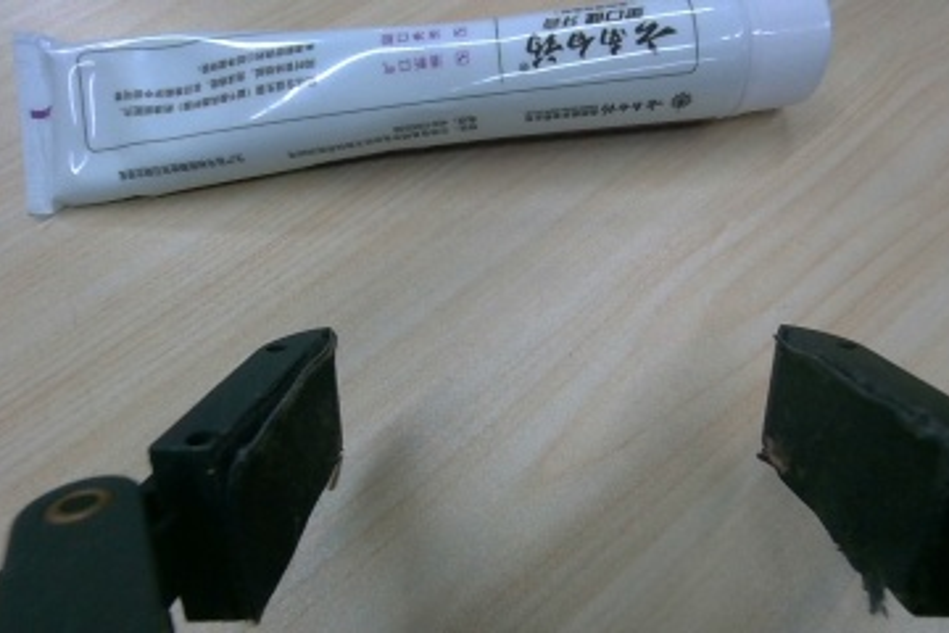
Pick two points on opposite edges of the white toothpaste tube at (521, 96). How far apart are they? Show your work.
Real size ≈ 20.2 cm
Endpoints: (22, 125), (822, 80)
Size in pixels = √((822 - 22)² + (125 - 80)²) = 801 px
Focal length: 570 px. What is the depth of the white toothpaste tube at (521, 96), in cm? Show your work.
Distance from the camera = focal length · real size / size in pixels = 570 · 20.2 / 801 = 14.4 cm
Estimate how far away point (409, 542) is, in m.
0.11
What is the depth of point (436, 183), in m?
0.15
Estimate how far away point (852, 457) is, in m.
0.07
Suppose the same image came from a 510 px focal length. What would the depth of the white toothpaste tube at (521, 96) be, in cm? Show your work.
Distance from the camera = focal length · real size / size in pixels = 510 · 20.2 / 801 = 12.9 cm
